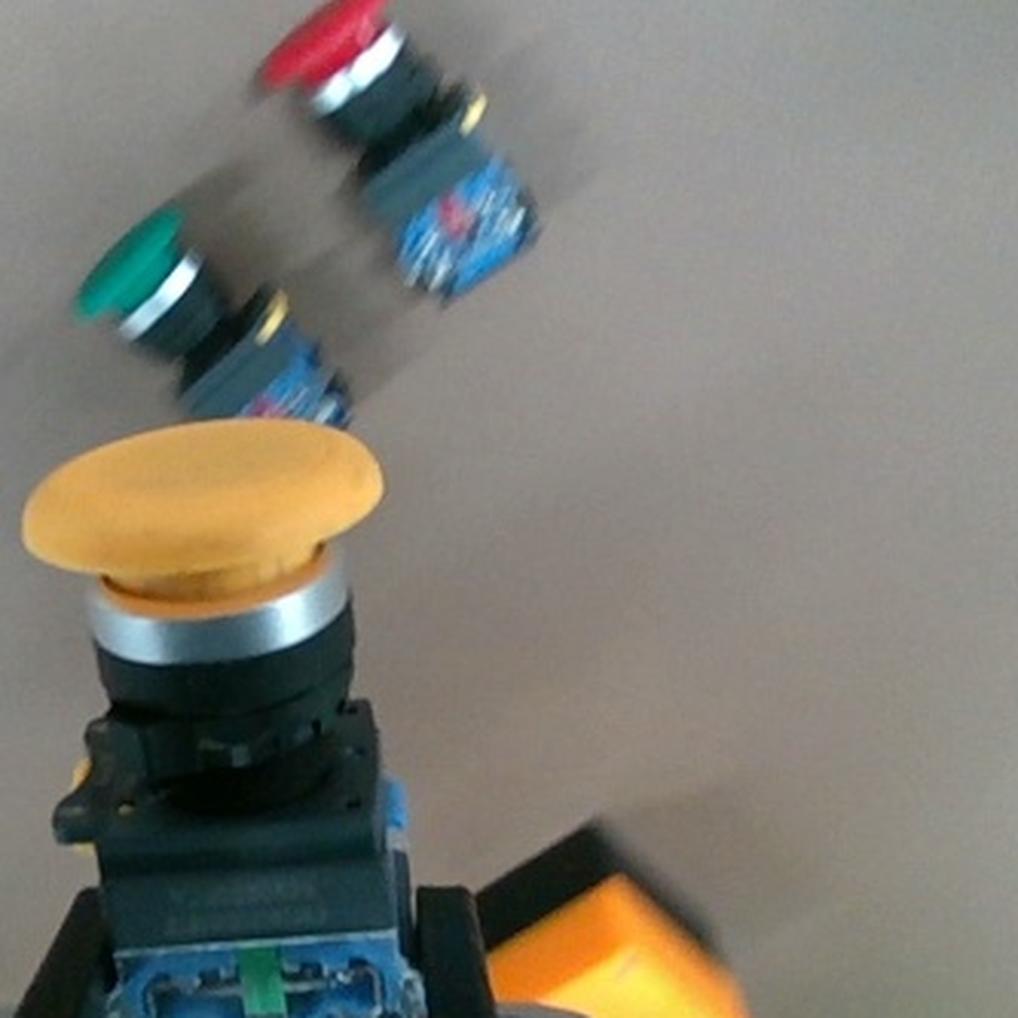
> If pixels are streamed from the bottom row upward, does the yellow cap at (203, 512) arrive before the red-capped button at (346, 25)?
yes
> Splitting the image down the middle and listing items per half, on which half's list, left or right, does the yellow cap at (203, 512) appear?
left
